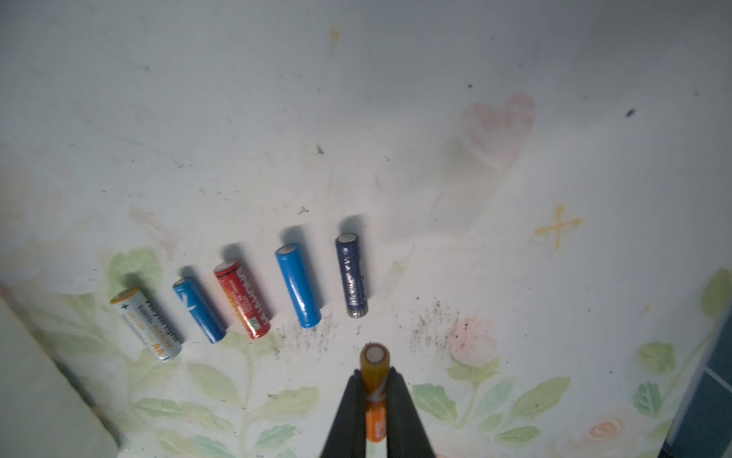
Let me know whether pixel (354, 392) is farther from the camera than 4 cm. Yes
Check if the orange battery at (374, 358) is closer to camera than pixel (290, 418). Yes
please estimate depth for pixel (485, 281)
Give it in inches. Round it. Depth: 6 in.
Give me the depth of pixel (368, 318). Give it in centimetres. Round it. Pixel (368, 318) sits about 17 cm away.
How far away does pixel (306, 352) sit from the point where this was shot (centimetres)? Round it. Estimated at 18 cm.
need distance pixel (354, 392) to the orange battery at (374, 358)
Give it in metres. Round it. They're about 0.01 m apart.
